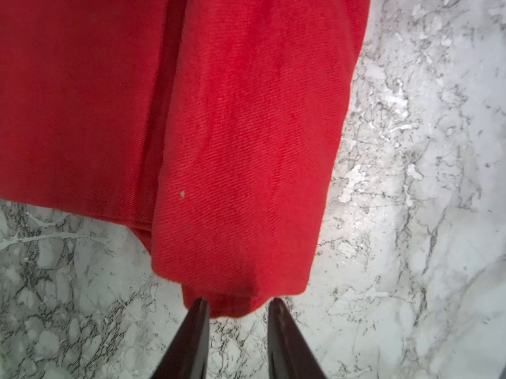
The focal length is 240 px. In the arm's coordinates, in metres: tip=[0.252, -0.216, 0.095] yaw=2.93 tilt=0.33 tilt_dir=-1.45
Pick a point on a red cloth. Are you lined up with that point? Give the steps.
Red cloth: pixel (236, 139)
Spot straight below the gripper: (239, 274)
Offset right in the picture ~ -0.002 m
Offset up in the picture ~ 0.061 m
Picture right, in the arm's axes = (cos(yaw), sin(yaw)) = (cos(2.93), sin(2.93)) = (-0.978, 0.210)
Picture up, in the arm's axes = (-sin(yaw), cos(yaw)) = (-0.210, -0.978)
Move = offset right * picture right + offset up * picture up = -0.002 * (-0.978, 0.210) + 0.061 * (-0.210, -0.978) = (-0.011, -0.060) m
New position = tip + move = (0.252, -0.216) + (-0.011, -0.060) = (0.241, -0.276) m
Length of the move = sqrt((-0.011)**2 + (-0.060)**2) = 0.061 m
Lined up (within 0.02 m)? 0.061 >= 0.02, so no
